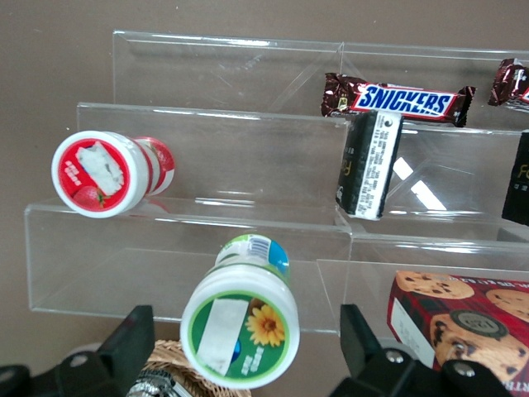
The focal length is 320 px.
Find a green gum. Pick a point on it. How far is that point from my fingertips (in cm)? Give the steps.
Where the fingertips would meet: pixel (248, 308), depth ≈ 15.5 cm
Green gum: pixel (240, 332), depth ≈ 14.1 cm
Ahead = object depth - fingertip depth = 14.1 - 15.5 = -1.4 cm
Right of the fingertips ≈ -0.2 cm
Down from the fingertips ≈ 0.6 cm
Straight-line distance = √(ahead² + right² + down²) = √((-1.4)² + (-0.2)² + 0.6²) = 1.5 cm
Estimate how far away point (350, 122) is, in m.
0.266
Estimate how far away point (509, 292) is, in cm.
19.8
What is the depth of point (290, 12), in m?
0.337
